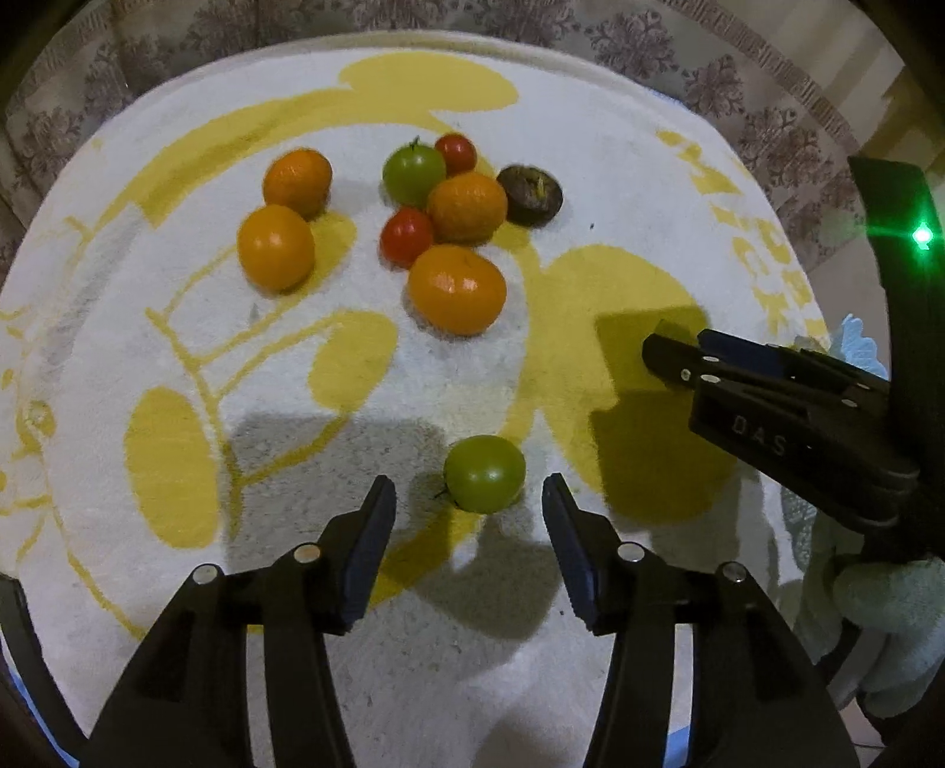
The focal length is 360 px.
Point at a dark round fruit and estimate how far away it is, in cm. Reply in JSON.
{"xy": [533, 193], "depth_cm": 16.9}
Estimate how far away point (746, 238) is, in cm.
22.8
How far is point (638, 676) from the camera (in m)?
0.041
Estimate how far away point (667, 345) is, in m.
0.153
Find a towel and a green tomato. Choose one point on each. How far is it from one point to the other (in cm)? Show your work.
Towel: pixel (185, 417), depth ≈ 12.4 cm
Green tomato: pixel (484, 470), depth ≈ 12.3 cm
Difference in the image plane ≈ 13.2 cm
Depth difference = 12.4 - 12.3 = 0.1 cm
Total distance = √(difference in the image plane² + depth difference²) = √(13.2² + 0.1²) = 13.2 cm
